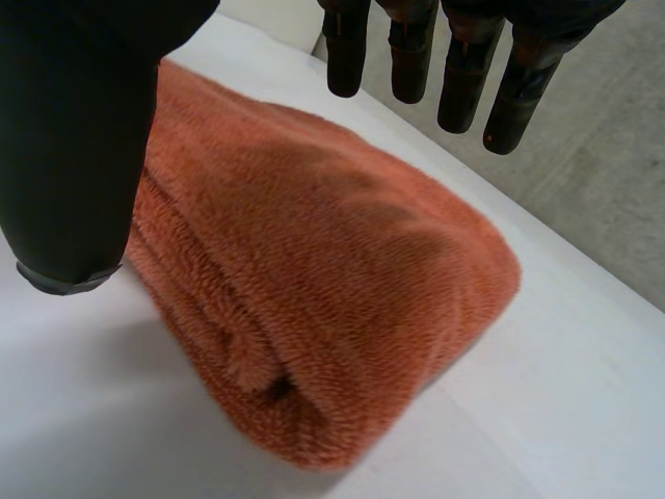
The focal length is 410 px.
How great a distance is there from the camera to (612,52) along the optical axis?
57.8 cm

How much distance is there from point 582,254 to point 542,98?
0.251 metres

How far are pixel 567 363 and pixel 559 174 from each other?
45.2cm

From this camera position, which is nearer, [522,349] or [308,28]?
[522,349]

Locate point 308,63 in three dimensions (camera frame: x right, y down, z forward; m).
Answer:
(-0.039, -0.338, 0.757)

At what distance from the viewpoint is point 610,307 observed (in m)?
0.446

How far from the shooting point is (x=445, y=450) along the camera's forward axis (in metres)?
0.163

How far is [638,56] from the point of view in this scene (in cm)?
56.0

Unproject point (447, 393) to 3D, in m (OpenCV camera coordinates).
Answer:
(0.055, 0.069, 0.191)

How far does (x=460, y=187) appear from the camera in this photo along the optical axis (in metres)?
0.551

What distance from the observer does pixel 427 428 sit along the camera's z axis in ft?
0.549

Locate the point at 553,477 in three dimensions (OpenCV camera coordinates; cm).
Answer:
(10.1, 10.4, 18.2)

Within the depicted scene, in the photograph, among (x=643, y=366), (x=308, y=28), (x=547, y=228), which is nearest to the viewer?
(x=643, y=366)

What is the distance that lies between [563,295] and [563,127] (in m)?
0.356

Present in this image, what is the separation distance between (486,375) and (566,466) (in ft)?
0.171

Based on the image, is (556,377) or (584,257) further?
(584,257)

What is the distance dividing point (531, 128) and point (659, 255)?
0.849 ft

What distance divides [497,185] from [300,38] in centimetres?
51.1

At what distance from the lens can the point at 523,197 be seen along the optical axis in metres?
0.673

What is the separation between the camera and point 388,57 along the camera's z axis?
0.807 m

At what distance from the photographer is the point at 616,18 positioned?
1.876ft

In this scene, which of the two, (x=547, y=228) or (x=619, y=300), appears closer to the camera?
(x=619, y=300)

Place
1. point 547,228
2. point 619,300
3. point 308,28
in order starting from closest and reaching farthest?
point 619,300 → point 547,228 → point 308,28
